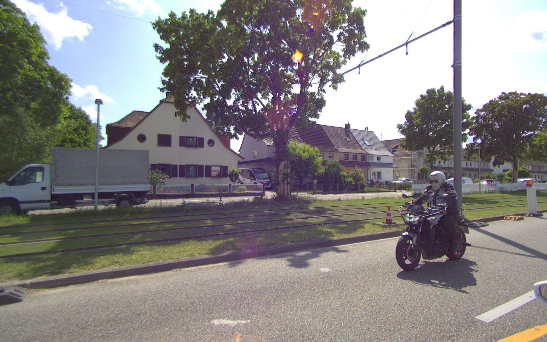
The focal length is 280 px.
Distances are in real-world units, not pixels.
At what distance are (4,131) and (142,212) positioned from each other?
1498 centimetres

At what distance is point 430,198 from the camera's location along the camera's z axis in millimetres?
5530

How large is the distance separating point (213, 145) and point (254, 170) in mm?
7114

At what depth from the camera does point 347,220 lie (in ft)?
31.4

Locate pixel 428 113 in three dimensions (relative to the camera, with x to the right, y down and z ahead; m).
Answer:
(14.13, -5.24, 25.85)

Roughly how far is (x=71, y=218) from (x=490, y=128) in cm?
4221

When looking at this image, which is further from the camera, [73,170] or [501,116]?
[501,116]

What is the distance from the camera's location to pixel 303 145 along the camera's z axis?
118ft

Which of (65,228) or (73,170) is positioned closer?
(65,228)

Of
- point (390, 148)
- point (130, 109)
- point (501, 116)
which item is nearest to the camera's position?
point (130, 109)

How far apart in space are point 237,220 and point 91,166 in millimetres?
7515

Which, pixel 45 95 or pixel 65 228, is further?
pixel 45 95

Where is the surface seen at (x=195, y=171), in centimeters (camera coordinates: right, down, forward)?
(-818, -14, 2867)

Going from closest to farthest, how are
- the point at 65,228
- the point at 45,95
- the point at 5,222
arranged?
the point at 65,228, the point at 5,222, the point at 45,95

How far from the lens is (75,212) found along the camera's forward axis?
35.0 ft

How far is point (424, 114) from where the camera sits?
2548 centimetres

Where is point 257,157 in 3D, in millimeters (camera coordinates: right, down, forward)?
(-2482, -2097, 39123)

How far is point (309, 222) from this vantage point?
9.26m

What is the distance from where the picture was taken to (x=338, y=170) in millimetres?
31006

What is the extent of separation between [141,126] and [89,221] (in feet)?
60.1

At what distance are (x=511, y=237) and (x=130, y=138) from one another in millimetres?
27056

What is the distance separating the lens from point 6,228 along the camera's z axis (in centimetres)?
838

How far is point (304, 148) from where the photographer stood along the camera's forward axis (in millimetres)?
35009
